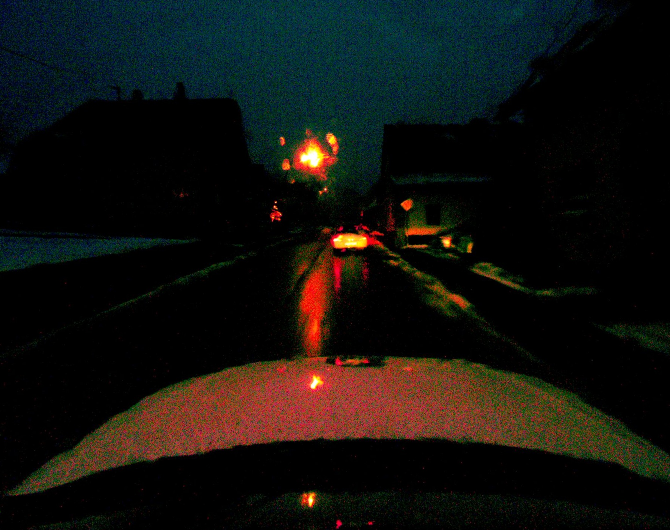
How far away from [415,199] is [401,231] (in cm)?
182

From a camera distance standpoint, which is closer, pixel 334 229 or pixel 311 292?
pixel 311 292

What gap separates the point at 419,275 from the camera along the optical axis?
29.3ft

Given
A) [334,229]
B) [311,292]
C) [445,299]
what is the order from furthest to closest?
[334,229]
[311,292]
[445,299]

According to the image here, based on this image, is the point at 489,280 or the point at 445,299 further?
the point at 489,280

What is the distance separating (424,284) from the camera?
26.8 feet

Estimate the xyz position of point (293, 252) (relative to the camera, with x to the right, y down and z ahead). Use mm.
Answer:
(-1939, -622, 17769)

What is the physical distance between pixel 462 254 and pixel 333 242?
18.1ft

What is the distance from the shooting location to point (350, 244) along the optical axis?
52.8 feet

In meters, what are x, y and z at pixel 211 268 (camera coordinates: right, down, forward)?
(-3.70, 0.10, 11.32)

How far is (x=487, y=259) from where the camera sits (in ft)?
33.7

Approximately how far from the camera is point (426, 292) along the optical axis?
7086mm

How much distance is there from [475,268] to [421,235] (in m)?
9.07

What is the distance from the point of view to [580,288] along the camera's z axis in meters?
6.61

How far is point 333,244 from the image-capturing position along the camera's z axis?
16.3 m

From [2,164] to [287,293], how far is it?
103 ft

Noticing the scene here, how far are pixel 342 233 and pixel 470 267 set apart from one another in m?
6.97

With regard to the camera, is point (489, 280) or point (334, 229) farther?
point (334, 229)

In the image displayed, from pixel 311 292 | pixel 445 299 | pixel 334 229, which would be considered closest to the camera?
pixel 445 299

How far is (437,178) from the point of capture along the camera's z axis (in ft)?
59.6

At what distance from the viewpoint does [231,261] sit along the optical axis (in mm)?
13479

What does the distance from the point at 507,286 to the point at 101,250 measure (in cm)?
1065

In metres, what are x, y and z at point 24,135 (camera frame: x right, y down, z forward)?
(-20.92, -8.69, 24.72)
